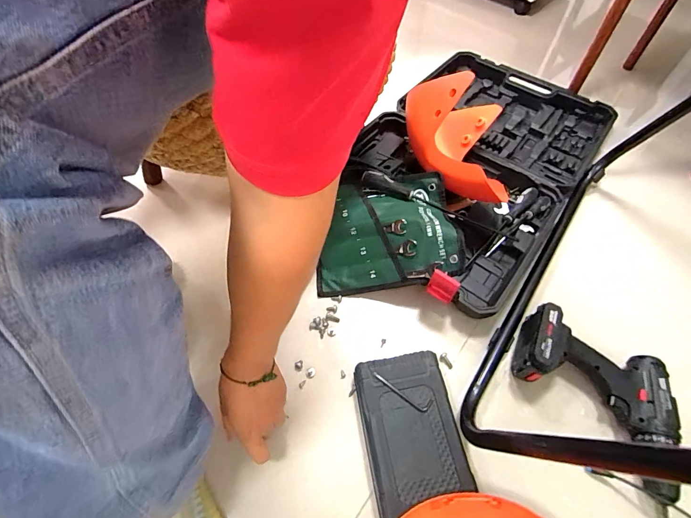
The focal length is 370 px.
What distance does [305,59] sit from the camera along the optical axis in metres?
0.161

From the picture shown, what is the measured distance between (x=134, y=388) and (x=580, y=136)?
93.1 cm

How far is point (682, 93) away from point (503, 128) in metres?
1.454

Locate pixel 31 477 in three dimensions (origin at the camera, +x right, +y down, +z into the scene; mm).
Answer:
(-202, 141, 247)

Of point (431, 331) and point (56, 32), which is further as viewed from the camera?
point (431, 331)

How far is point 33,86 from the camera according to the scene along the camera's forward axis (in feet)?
0.493

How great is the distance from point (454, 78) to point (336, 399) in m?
0.545

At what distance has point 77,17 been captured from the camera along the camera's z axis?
165mm

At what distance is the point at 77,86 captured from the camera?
0.168 m

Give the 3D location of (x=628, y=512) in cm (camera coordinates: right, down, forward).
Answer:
(35.1, 31.4, 44.9)

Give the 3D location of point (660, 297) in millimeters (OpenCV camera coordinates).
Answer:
(662, 80, 754)

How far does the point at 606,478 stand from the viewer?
1.505ft

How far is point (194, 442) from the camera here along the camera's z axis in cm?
37.8

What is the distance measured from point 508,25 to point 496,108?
41.06 inches

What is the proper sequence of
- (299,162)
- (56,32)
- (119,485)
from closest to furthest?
(56,32), (299,162), (119,485)

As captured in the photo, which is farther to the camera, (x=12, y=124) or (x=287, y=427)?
(x=287, y=427)

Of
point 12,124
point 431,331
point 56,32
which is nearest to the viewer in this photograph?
point 12,124

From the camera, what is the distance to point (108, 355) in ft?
0.690

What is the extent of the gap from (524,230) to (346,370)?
410mm

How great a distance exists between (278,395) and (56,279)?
330mm

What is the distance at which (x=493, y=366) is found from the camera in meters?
0.539

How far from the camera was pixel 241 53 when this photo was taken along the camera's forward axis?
0.563 feet
